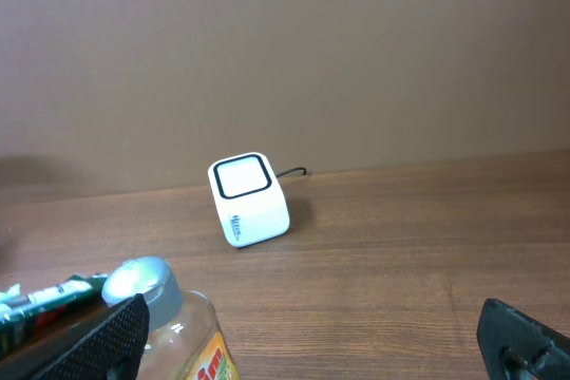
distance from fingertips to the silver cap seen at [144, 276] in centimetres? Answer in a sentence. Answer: Right now, the silver cap seen at [144, 276] is 10.2 centimeters from the gripper tips.
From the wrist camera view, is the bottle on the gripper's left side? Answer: Yes
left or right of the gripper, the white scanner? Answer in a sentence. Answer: Relative to my fingers, the white scanner is on my left.
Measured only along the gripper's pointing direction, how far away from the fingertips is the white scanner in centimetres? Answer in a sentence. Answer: Ignoring sideways offset, the white scanner is ahead of the fingertips along the gripper's axis by 33.2 centimeters.
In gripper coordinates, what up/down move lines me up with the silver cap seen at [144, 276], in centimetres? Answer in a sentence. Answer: The up/down move of the end effector in its own frame that lines it up with the silver cap seen at [144, 276] is 3.2 centimeters down.
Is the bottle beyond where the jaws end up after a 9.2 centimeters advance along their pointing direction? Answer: No
